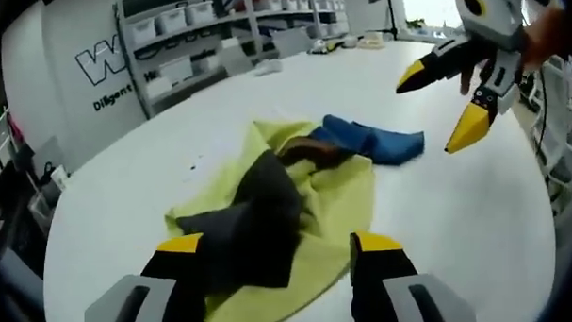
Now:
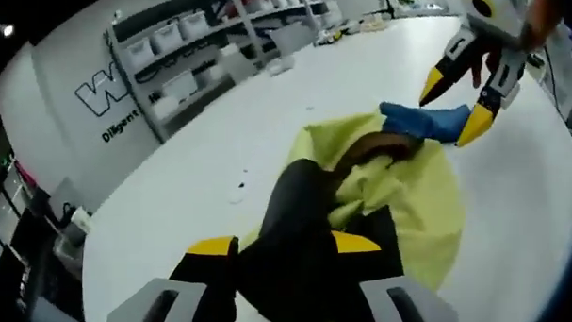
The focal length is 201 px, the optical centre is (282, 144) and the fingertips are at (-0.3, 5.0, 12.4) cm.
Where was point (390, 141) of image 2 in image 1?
[312, 146]
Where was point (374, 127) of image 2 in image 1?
[305, 132]
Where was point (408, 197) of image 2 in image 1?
[315, 204]
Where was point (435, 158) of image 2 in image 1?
[362, 174]
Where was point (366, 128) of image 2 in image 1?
[298, 132]
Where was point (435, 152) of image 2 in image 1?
[364, 169]
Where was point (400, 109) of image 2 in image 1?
[342, 123]
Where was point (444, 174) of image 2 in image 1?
[364, 190]
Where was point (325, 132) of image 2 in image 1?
[269, 130]
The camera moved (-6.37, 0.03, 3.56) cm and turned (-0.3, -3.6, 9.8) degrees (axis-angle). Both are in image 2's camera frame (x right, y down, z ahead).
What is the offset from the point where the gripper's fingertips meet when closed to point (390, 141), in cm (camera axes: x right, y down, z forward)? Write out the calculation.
In image 1: (312, 146)
Lens distortion: too large to triangulate
Estimated depth: about 19.1 cm
Right of the camera: about 11.5 cm
Down from the camera: about -0.3 cm
Offset = (right, down, depth) - fingertips = (11.5, -0.3, 19.1) - (-0.3, 5.0, 12.4) = (11.8, -5.3, 6.7) cm
Would the fingertips close on that exact spot? no
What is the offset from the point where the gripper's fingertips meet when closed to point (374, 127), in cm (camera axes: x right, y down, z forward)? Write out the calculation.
In image 1: (305, 132)
Lens distortion: too large to triangulate
Estimated depth: about 20.9 cm
Right of the camera: about 10.4 cm
Down from the camera: about -1.9 cm
Offset = (right, down, depth) - fingertips = (10.4, -1.9, 20.9) - (-0.3, 5.0, 12.4) = (10.7, -6.9, 8.5) cm
Would the fingertips close on that exact spot? no
